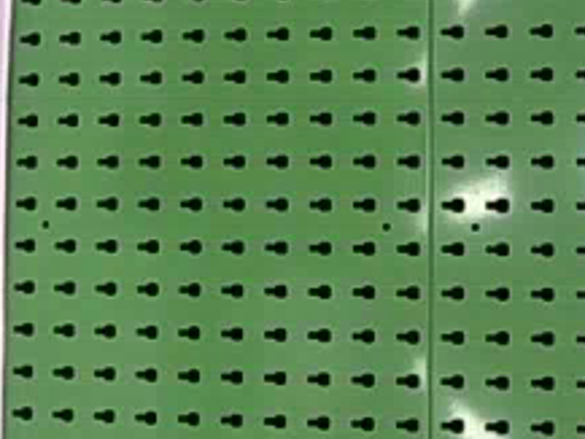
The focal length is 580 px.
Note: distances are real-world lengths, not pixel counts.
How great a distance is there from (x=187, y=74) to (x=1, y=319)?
36.1 cm

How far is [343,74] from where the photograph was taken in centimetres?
68.4

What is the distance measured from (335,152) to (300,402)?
28.9 cm

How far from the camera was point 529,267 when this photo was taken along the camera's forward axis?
0.67 m

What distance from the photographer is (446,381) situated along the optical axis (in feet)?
2.18

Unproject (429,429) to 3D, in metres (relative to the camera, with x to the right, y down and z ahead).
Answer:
(0.153, 0.237, 0.659)

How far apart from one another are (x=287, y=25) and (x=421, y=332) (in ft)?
1.27

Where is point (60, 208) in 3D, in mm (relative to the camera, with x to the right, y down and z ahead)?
(-275, -13, 671)

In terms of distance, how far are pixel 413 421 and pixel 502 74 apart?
0.41 metres

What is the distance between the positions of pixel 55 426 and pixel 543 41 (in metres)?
0.72

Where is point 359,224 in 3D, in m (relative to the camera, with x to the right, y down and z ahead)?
(0.075, 0.007, 0.673)

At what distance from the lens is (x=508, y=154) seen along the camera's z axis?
68.0 centimetres

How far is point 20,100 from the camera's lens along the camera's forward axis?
0.68 meters

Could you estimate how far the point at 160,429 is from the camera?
2.148 ft

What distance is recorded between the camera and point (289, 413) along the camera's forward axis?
658mm

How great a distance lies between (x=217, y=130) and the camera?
678mm

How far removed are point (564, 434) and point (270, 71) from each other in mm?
527

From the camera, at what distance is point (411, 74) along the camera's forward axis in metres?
0.69
